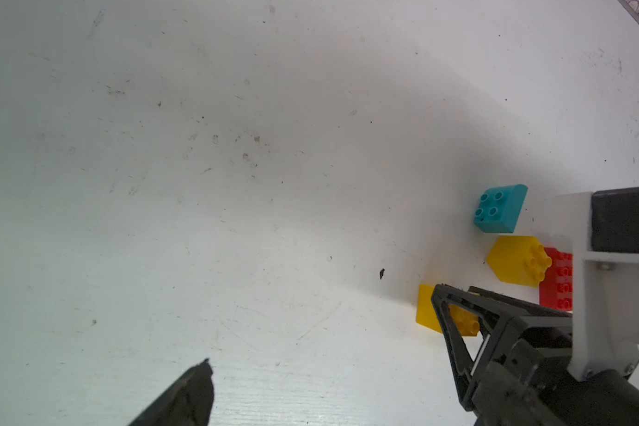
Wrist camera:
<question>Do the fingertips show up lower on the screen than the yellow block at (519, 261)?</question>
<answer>Yes.</answer>
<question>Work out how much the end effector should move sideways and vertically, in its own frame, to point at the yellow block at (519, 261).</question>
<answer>Move 15.8 centimeters right and 8.4 centimeters down.</answer>
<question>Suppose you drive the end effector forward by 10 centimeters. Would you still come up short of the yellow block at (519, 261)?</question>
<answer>Yes</answer>
